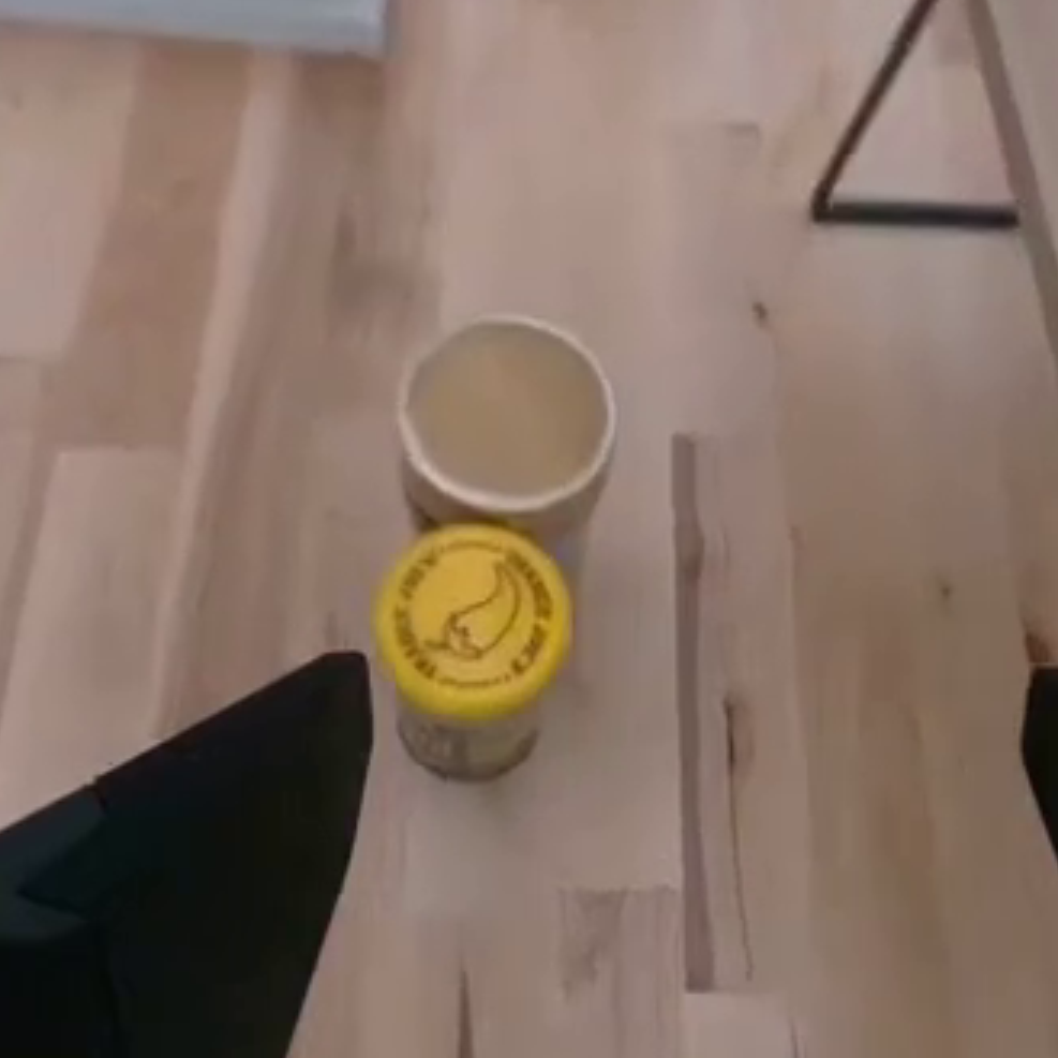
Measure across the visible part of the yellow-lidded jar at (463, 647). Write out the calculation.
Actual size ~ 4.6 cm
Opposite edges: (375, 615), (553, 681)
Apparent size = sqrt((553 - 375)**2 + (681 - 615)**2) = 190 px
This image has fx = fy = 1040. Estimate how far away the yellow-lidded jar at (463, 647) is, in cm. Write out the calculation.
Depth = focal length * actual size / apparent size = 1040 * 4.6 / 190 = 25.2 cm
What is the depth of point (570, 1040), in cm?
32.0
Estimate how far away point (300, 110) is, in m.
0.437
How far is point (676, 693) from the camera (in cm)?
36.4
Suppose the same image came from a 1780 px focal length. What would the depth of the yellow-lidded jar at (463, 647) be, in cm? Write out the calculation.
Depth = focal length * actual size / apparent size = 1780 * 4.6 / 190 = 43.1 cm
